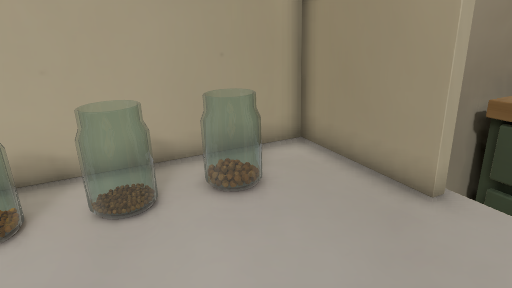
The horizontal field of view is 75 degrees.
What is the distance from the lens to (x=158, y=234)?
314 mm

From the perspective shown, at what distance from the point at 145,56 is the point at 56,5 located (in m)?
0.110

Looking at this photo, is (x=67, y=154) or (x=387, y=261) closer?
(x=387, y=261)

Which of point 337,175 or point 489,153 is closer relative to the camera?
point 337,175

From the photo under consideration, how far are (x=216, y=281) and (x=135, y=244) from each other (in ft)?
0.303

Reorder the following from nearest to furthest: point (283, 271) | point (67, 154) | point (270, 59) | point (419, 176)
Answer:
point (283, 271), point (419, 176), point (67, 154), point (270, 59)

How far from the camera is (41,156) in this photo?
422 mm

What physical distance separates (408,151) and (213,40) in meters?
0.295

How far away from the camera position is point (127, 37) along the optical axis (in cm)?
42.7

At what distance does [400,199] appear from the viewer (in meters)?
0.363

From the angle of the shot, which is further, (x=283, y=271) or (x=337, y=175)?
(x=337, y=175)

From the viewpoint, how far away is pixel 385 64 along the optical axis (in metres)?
0.391

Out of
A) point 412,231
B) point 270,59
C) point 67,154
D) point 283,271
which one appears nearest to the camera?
point 283,271

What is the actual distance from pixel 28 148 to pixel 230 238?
29.1 cm

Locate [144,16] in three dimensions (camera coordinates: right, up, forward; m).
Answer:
(-0.142, 0.163, 0.429)

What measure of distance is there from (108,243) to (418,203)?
0.309 m

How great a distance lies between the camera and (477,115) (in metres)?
0.822

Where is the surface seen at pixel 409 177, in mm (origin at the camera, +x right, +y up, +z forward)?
(176, -38, 386)

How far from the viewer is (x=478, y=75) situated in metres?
0.781

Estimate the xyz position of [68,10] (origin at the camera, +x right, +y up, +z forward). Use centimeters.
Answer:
(-21.9, 15.6, 39.3)

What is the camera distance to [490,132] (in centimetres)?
77.1

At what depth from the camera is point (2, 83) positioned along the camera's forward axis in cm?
38.5

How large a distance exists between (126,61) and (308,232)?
31.2 centimetres
